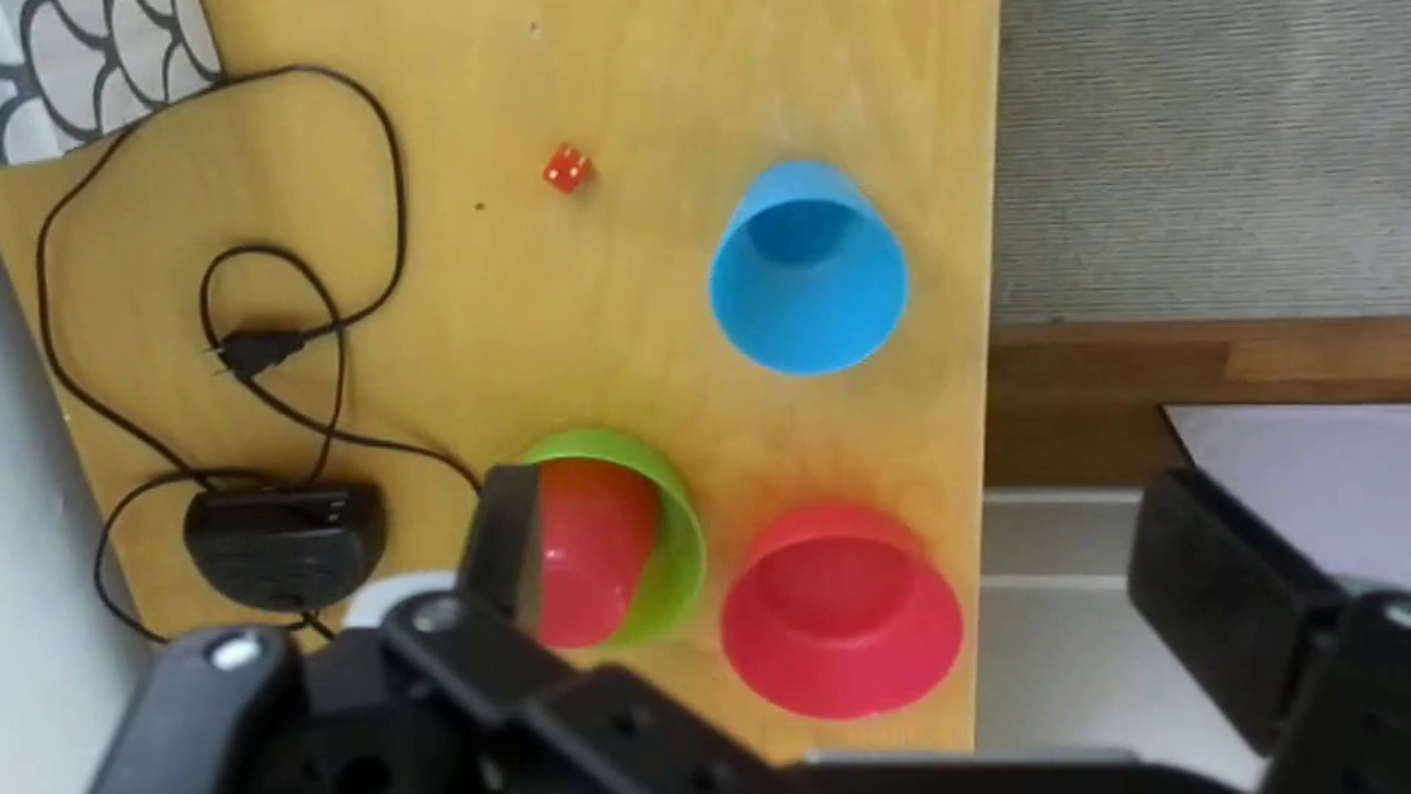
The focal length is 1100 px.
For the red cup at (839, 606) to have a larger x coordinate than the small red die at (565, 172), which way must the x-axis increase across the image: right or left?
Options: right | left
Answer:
right
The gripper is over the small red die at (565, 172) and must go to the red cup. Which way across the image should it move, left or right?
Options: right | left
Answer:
right
